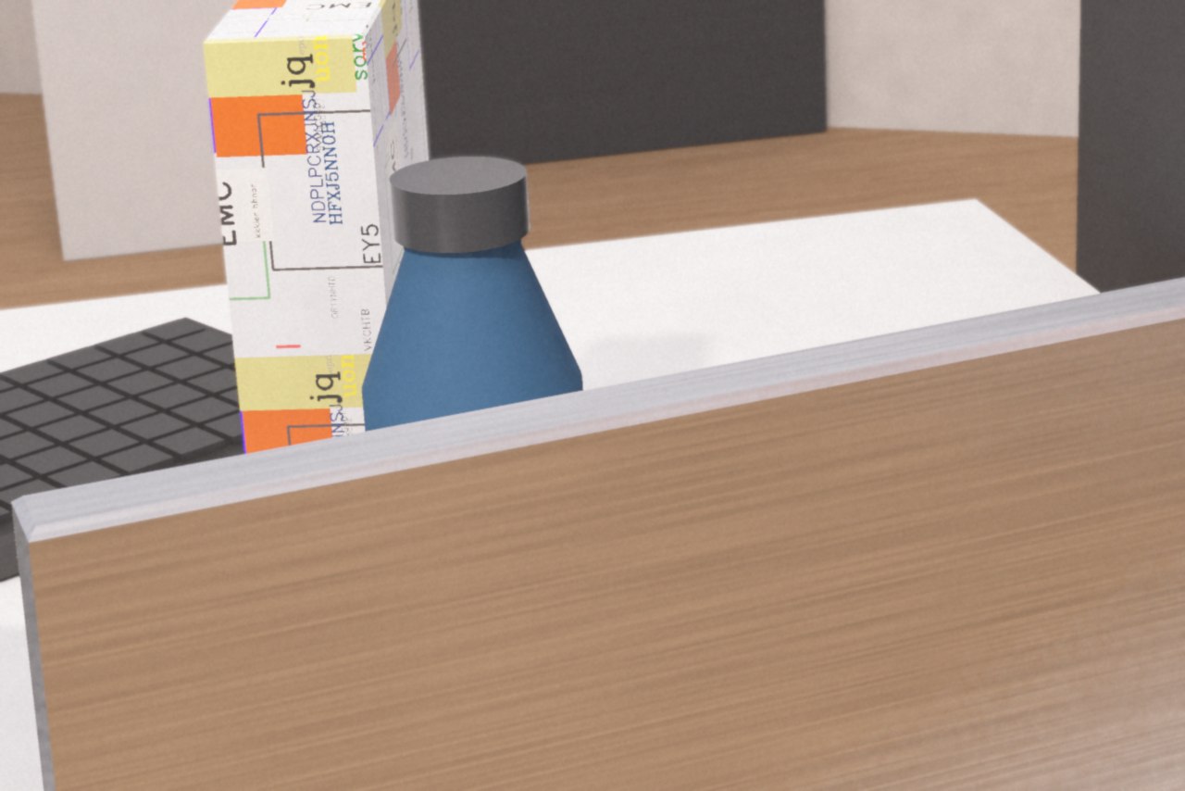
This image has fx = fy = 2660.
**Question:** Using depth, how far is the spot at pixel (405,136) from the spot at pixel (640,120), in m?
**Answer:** 3.109

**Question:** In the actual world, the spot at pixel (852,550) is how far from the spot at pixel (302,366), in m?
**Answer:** 0.348

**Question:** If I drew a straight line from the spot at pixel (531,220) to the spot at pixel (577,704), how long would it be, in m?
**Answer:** 3.212

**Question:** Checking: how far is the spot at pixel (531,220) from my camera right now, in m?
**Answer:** 3.484

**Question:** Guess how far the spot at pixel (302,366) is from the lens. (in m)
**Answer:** 0.623

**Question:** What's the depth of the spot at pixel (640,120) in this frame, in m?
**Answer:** 3.751

